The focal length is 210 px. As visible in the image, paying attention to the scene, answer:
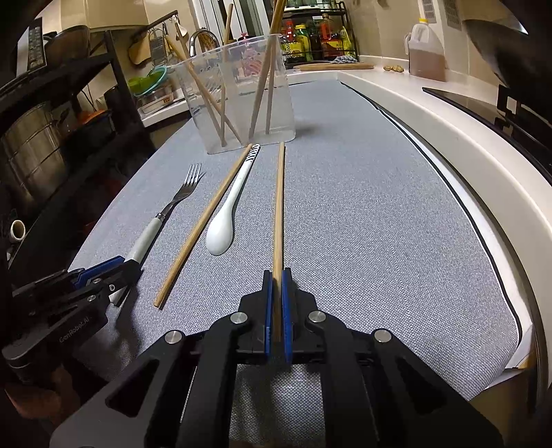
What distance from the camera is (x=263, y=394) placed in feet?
0.266

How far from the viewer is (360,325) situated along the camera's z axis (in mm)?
99

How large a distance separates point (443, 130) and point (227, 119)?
0.271m

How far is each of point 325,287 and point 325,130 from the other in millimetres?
242

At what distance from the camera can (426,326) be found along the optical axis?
8.5cm

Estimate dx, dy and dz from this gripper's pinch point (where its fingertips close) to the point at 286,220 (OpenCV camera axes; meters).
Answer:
(0.007, -0.040, 0.038)

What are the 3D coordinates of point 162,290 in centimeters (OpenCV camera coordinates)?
(-8.4, 4.8, 13.6)

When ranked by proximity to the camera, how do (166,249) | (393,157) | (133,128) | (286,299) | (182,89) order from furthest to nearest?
(133,128), (182,89), (393,157), (166,249), (286,299)

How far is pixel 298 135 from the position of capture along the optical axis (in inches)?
11.27

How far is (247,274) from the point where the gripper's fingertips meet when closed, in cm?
2.3

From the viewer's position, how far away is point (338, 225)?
152 mm

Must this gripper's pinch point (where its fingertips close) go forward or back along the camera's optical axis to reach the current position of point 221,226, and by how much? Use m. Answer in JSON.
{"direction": "forward", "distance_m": 0.033}

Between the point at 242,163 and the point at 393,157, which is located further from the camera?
the point at 242,163

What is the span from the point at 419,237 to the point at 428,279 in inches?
1.37

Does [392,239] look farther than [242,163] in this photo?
No

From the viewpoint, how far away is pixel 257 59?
7.83 inches

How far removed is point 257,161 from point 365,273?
184 millimetres

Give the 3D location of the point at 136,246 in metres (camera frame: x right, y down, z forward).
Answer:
(-0.131, 0.020, 0.166)

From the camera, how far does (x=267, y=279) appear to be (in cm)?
11.3

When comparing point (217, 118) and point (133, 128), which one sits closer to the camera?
point (217, 118)

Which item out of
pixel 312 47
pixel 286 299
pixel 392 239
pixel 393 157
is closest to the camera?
pixel 286 299

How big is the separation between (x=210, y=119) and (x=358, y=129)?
0.695 feet

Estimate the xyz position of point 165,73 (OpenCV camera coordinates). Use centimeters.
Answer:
(-65.4, -89.7, 87.8)

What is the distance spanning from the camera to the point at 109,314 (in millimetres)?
128

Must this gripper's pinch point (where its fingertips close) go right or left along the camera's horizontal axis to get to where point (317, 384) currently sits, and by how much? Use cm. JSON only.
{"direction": "right", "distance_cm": 1.9}

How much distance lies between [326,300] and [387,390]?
0.240 ft

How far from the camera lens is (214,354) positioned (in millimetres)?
58
